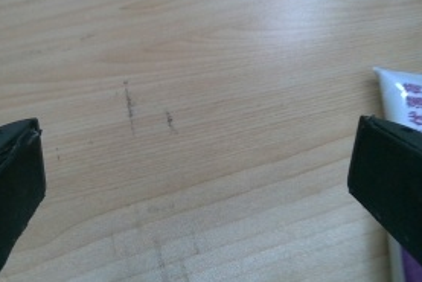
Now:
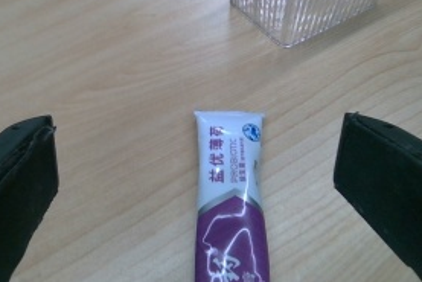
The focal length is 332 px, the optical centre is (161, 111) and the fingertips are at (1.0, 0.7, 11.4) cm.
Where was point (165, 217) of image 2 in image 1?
[333, 176]
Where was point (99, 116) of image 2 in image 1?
[245, 56]
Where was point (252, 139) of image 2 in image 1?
out of view
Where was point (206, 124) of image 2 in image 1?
[395, 80]
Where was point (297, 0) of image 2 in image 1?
out of view
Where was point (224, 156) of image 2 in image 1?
out of view
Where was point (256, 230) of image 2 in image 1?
out of view
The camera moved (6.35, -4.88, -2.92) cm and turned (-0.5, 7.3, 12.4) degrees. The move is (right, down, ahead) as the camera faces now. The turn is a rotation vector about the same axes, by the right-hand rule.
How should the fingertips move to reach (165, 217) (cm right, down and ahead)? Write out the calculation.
Match in image 1: (333, 176)
Lens distortion: small
Corrected for the turn = (333, 176) rotated by (0.5, -7.3, -12.4) degrees = (291, 138)
Shift in x = 291 - 165 = 126 px
Pixels from centre = 291 - 161 = 130 px
Depth = (focal length * move right - pixels from centre * move ahead) / shift = (332 * 6.35 - 130 * (-2.92)) / 126 = (2108.2 - (-379.6)) / 126 = 2487.8 / 126 = 19.7 cm
Right of the camera = (x - centre x) * depth / focal length = (165 - 161) * 19.7 / 332 = 0.2 cm
Down from the camera = (y - centre y) * depth / focal length = (217 - 111) * 19.7 / 332 = 6.3 cm
Offset = (right, down, depth) - fingertips = (0.2, 6.3, 19.7) - (1.0, 0.7, 11.4) = (-0.8, 5.6, 8.3) cm
Between the fingers? no
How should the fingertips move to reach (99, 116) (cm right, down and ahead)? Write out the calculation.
Match in image 1: (245, 56)
Lens distortion: small
Corrected for the turn = (245, 56) rotated by (0.5, -7.3, -12.4) degrees = (188, 42)
Shift in x = 188 - 99 = 89 px
Pixels from centre = 188 - 161 = 27 px
Depth = (focal length * move right - pixels from centre * move ahead) / shift = (332 * 6.35 - 27 * (-2.92)) / 89 = (2108.2 - (-78.84)) / 89 = 2187.04 / 89 = 24.6 cm
Right of the camera = (x - centre x) * depth / focal length = (99 - 161) * 24.6 / 332 = -4.6 cm
Down from the camera = (y - centre y) * depth / focal length = (116 - 111) * 24.6 / 332 = 0.4 cm
Offset = (right, down, depth) - fingertips = (-4.6, 0.4, 24.6) - (1.0, 0.7, 11.4) = (-5.6, -0.3, 13.2) cm
Between the fingers? no
